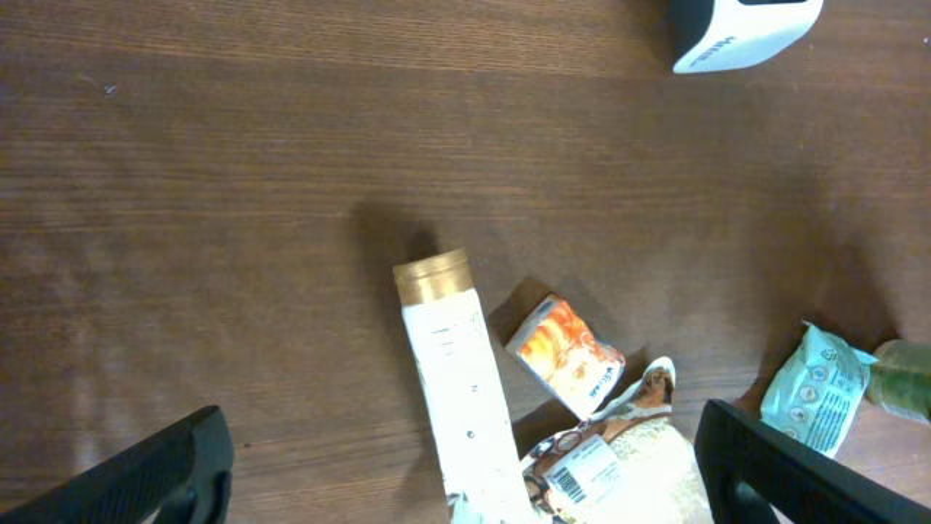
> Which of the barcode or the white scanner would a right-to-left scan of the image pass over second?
the barcode
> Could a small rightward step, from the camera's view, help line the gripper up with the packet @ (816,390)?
yes
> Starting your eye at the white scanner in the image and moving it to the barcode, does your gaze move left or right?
left
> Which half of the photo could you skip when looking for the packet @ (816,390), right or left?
left
